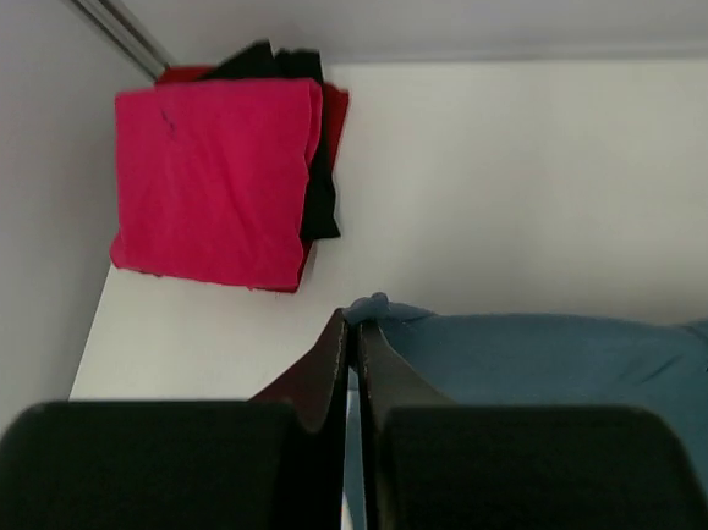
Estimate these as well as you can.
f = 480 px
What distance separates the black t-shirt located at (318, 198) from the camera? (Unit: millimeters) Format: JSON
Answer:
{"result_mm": 423}
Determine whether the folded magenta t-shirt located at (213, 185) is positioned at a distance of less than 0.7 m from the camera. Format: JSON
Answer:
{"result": true}
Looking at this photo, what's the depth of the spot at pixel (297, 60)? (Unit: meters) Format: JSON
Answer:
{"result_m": 0.443}
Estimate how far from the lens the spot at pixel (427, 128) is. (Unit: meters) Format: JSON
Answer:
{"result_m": 0.456}
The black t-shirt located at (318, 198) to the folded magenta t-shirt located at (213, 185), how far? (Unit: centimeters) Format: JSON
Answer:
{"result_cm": 9.0}
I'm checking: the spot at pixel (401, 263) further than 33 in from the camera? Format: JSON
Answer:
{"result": false}
